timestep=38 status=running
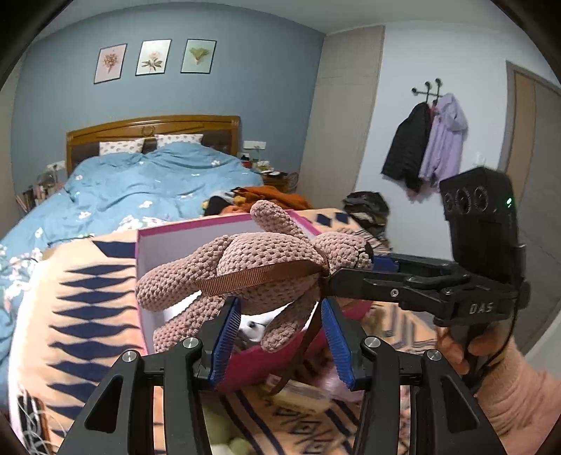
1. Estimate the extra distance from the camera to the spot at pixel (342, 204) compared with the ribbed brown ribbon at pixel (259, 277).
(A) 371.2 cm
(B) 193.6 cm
(B)
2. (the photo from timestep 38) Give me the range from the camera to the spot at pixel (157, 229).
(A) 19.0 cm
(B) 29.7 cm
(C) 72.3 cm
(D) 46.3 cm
(B)
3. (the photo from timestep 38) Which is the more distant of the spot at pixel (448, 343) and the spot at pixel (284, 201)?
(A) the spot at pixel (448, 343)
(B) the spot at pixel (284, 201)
(B)
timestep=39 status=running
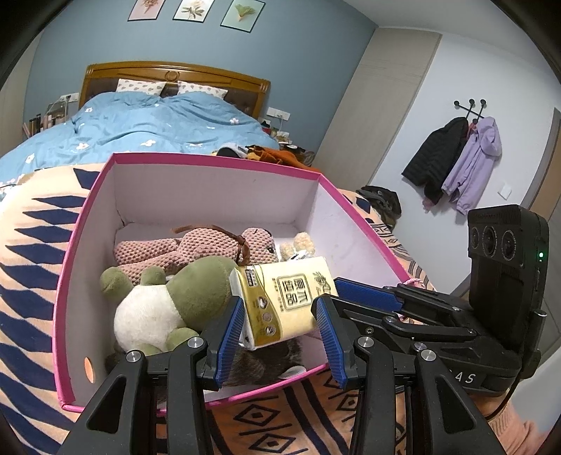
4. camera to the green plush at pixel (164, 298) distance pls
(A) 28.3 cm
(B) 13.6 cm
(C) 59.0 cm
(B)
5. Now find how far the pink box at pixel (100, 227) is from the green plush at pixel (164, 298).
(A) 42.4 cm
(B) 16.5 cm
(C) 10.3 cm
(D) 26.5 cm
(C)
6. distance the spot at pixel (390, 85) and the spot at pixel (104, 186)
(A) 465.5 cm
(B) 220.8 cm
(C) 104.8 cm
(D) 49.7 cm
(B)
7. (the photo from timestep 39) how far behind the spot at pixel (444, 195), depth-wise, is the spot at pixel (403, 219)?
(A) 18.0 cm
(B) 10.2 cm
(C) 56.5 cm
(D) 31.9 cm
(D)
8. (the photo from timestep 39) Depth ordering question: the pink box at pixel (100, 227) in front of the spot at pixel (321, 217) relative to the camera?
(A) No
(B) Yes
(B)
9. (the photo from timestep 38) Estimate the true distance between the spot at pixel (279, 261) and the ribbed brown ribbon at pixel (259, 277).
1.4 cm.
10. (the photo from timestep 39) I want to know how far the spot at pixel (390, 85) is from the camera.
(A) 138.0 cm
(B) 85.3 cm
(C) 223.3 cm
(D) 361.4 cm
(A)
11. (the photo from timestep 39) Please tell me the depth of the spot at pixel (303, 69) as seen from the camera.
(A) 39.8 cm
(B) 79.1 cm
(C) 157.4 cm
(C)
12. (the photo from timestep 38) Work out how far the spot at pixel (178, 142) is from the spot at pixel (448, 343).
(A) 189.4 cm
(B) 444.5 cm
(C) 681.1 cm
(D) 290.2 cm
(A)
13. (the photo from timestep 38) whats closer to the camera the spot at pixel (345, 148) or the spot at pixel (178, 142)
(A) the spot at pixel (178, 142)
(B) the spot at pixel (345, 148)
(A)
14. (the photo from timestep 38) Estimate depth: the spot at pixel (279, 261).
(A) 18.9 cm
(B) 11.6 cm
(B)
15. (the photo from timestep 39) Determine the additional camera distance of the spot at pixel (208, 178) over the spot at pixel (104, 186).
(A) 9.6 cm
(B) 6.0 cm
(A)
